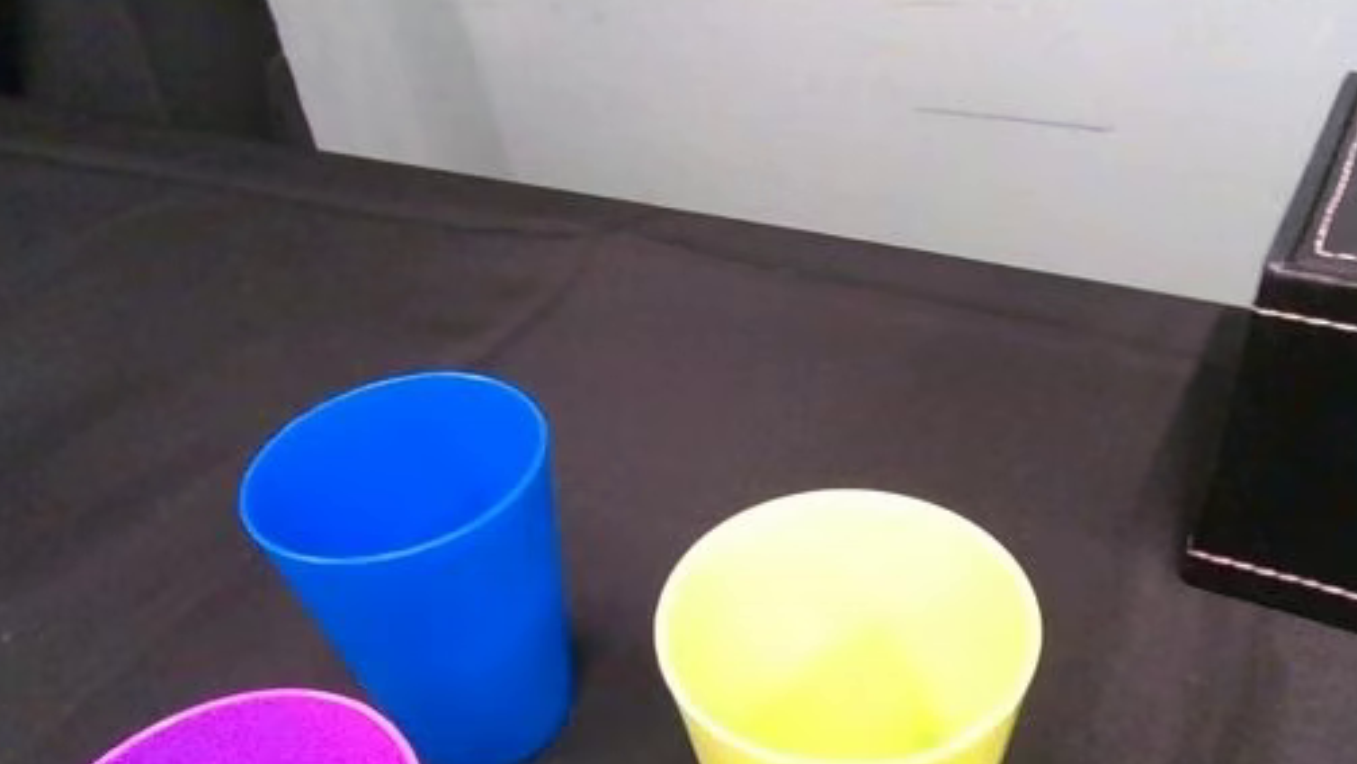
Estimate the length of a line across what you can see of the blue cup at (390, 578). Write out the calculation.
Actual size ~ 5.5 cm
Edges: (293, 588), (559, 563)
Size in pixels = sqrt((559 - 293)**2 + (588 - 563)**2) = 267 px
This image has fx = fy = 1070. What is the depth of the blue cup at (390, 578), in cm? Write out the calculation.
Depth = focal length * actual size / size in pixels = 1070 * 5.5 / 267 = 22.0 cm
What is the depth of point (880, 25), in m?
0.658
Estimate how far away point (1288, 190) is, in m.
0.595
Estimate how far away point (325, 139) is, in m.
0.996
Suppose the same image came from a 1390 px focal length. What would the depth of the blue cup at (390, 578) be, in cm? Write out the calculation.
Depth = focal length * actual size / size in pixels = 1390 * 5.5 / 267 = 28.6 cm
